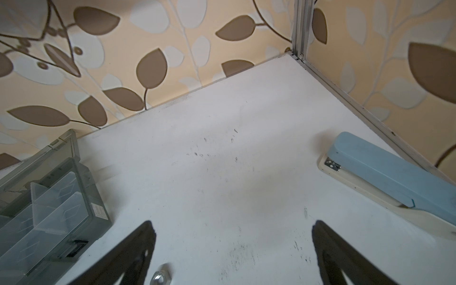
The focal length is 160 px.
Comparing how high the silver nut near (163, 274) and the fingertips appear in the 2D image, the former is lower.
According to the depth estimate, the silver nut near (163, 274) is 23.0 cm from the camera.
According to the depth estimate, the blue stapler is 18.4 cm from the camera.
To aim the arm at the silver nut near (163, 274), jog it 9.9 cm to the left and 17.8 cm down.
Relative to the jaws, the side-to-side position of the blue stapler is 19.3 cm to the right.
